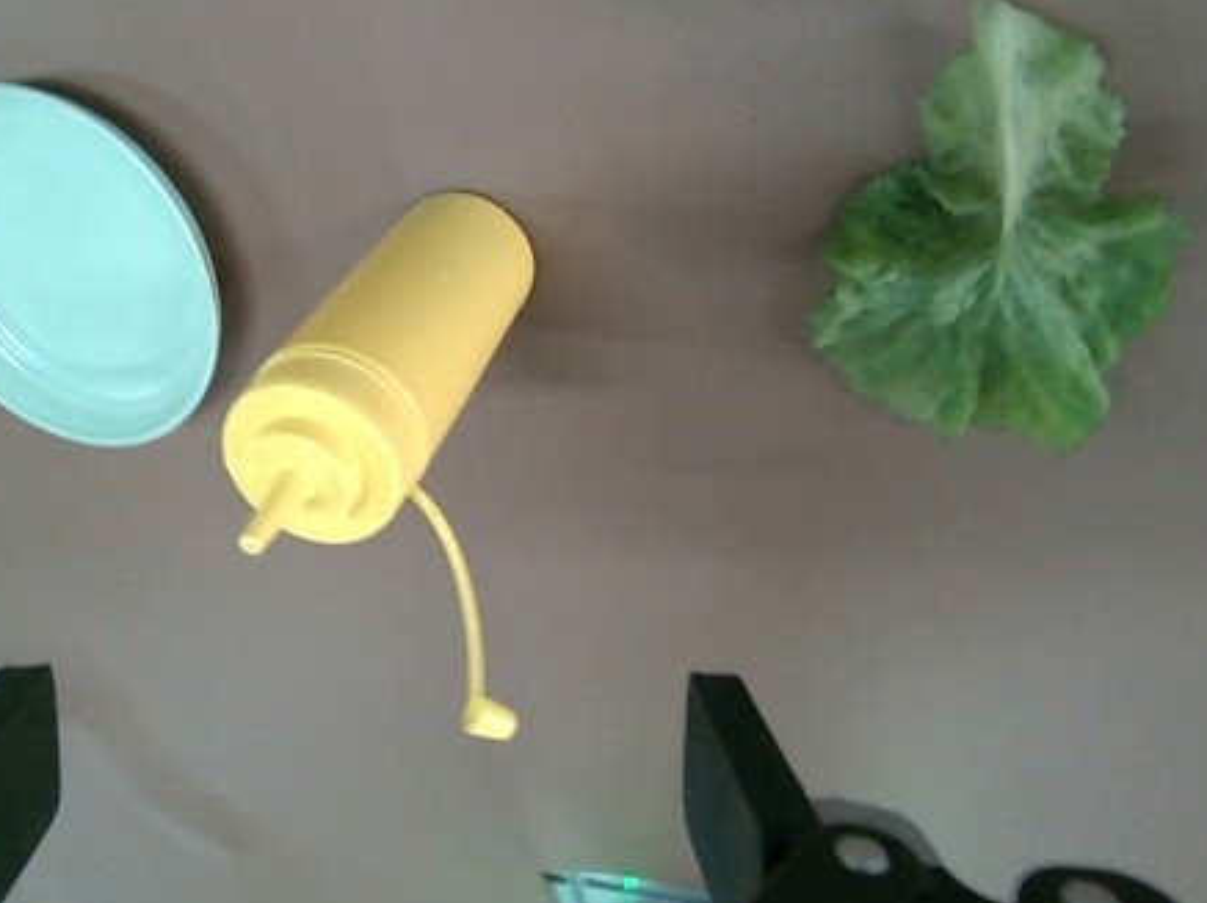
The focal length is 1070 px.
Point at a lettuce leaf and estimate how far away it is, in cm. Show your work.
Pixel: (995, 277)
Edge pixels: (916, 419), (1100, 85)
Apparent span = √((1100 - 916)² + (419 - 85)²) = 381 px
Actual span ≈ 14.0 cm
Depth = focal length · actual span / apparent span = 1070 · 14.0 / 381 = 39.3 cm
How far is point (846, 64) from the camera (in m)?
0.38
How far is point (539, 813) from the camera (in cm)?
63.1
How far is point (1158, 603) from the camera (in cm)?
43.5
